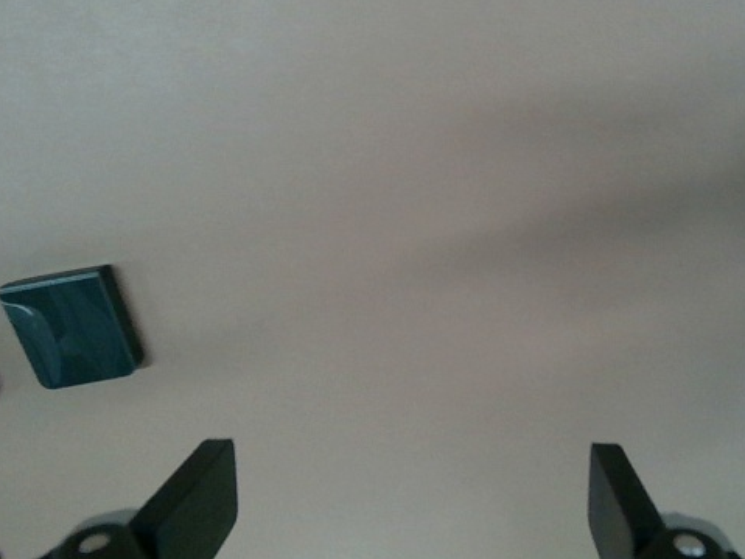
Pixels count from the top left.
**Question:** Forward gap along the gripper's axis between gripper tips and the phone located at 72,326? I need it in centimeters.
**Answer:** 26.4 centimeters

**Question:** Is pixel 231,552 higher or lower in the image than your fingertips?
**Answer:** lower

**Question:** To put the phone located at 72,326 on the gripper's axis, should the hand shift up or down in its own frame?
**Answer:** down

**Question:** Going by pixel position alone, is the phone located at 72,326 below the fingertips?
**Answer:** no

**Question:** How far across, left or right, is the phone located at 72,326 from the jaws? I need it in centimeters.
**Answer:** 26.3 centimeters left

